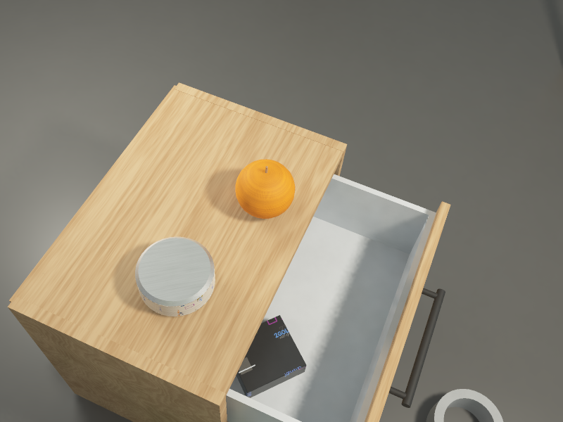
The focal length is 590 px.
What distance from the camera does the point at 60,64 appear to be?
1.29 meters

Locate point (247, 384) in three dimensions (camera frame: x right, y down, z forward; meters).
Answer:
(-0.042, 0.214, 0.731)

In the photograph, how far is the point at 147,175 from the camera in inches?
29.48

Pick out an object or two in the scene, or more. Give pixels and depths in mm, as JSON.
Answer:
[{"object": "can", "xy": [175, 276], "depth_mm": 635}, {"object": "box", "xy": [269, 359], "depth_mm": 751}]

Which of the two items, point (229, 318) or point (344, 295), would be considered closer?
point (229, 318)

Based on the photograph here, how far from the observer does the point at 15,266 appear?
1015 millimetres

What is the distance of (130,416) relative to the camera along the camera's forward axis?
85.7 centimetres

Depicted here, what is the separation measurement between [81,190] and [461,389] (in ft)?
2.45

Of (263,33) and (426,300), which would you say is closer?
(426,300)

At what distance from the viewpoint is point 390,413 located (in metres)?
0.92

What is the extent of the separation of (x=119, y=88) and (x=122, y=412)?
2.258 feet

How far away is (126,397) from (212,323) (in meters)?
0.21

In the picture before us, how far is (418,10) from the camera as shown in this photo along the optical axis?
1464mm

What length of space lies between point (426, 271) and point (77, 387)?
1.707ft

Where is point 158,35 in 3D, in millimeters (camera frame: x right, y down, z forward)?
(-281, -402, 1357)

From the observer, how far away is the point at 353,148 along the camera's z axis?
120.8 cm

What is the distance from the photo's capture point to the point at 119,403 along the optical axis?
0.81 m

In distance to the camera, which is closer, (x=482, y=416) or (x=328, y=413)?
(x=328, y=413)
